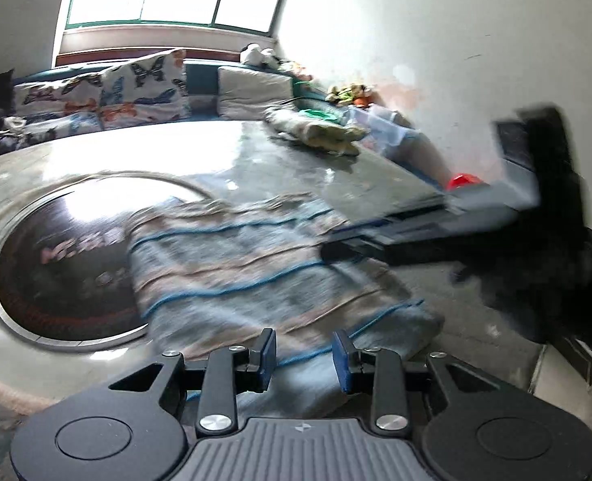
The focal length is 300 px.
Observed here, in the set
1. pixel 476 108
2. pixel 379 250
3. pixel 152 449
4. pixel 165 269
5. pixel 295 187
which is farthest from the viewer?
pixel 476 108

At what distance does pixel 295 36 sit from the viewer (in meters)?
2.456

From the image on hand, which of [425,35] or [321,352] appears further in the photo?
[425,35]

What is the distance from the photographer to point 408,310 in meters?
0.206

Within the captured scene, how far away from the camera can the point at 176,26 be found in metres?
1.982

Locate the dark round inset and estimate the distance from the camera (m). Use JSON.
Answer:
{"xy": [59, 270], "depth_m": 0.197}

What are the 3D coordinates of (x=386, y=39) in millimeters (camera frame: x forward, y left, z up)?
(1800, -645, 1497)

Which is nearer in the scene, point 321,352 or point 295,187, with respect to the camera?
point 321,352

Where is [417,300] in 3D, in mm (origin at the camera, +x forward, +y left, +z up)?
(220, -95, -46)

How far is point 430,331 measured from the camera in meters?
0.198

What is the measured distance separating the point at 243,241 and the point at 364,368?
0.165m

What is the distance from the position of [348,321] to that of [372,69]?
2.283 metres

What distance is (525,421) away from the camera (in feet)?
0.148

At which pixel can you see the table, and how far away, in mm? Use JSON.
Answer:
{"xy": [229, 168], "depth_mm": 411}

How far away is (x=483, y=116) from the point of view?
1456mm

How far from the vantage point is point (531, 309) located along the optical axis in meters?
0.160

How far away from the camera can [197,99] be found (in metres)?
1.827

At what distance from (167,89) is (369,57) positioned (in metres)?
1.458

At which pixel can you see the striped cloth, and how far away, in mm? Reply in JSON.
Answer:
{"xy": [261, 274], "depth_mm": 218}

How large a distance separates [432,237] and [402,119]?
1903 mm
